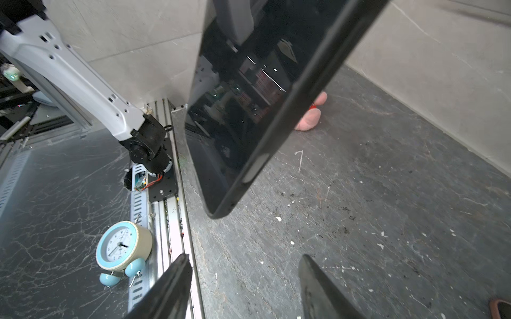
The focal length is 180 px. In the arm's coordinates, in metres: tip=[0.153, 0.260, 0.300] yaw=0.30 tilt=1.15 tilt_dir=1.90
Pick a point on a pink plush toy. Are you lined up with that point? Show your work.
Pink plush toy: pixel (309, 121)
Going straight down, the gripper lands at: (255, 299)
Gap right in the picture ≈ 0.154 m
Gap up in the picture ≈ 0.359 m
Picture right, in the arm's axes = (cos(yaw), sin(yaw)) = (cos(0.30), sin(0.30)) = (0.955, 0.296)
Picture up, in the arm's axes = (-sin(yaw), cos(yaw)) = (-0.296, 0.955)
Move = gap right × picture right + gap up × picture up = 0.154 × (0.955, 0.296) + 0.359 × (-0.296, 0.955) = (0.041, 0.388) m
Target = tip + move = (0.153, 0.260) + (0.041, 0.388) = (0.194, 0.648) m
Distance to move = √(0.041² + 0.388²) = 0.390 m
Lined up (within 0.02 m)? 0.390 ≥ 0.02, so no
